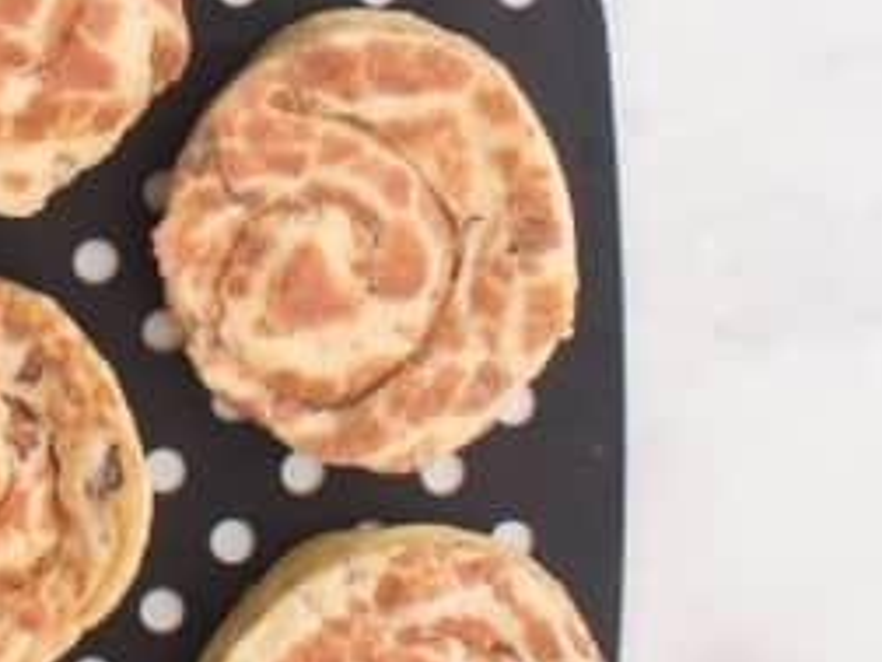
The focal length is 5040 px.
depth at the black silicone liner at pixel 533,474 - 74 centimetres
the spiral swirl on cinnamon roll at pixel 369,239 distance from the black silicone liner at pixel 533,474 - 5 centimetres
